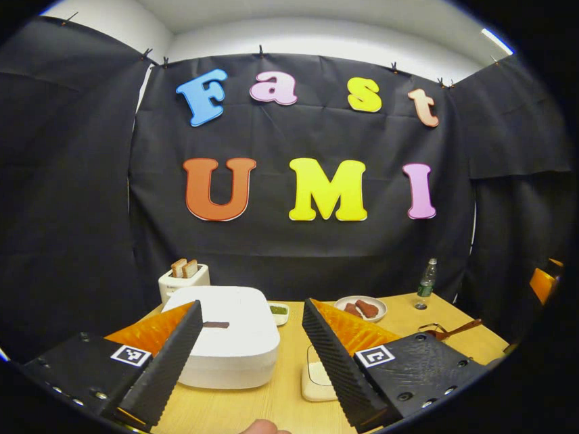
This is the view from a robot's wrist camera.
(1) closer to camera: the spot at (x=418, y=209) or the white rice cooker at (x=228, y=343)? Format: JSON
Solution: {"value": "white rice cooker at (x=228, y=343)"}
(2) Give me the depth of the toaster at (x=182, y=277). Answer in centimetres. Format: JSON
Solution: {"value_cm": 59.0}
(3) What's the range from the camera to the spot at (x=169, y=113)? Answer in centimetres. Format: JSON
Solution: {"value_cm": 78.3}
(4) How far is it from the toaster at (x=182, y=277) over to the white rice cooker at (x=228, y=343)? Answer in centimetres. Format: JSON
Solution: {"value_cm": 39.5}
(5) Looking at this photo, what's the depth of the spot at (x=245, y=185)? Answer in centimetres. Format: JSON
Solution: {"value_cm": 84.6}
(6) How far does the spot at (x=394, y=88) lie from the point of view of this shot? Answer in centimetres. Format: JSON
Solution: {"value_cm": 84.8}
(7) Report the depth value at the spot at (x=253, y=86). Answer in centimetres. Format: JSON
Solution: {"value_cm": 82.4}
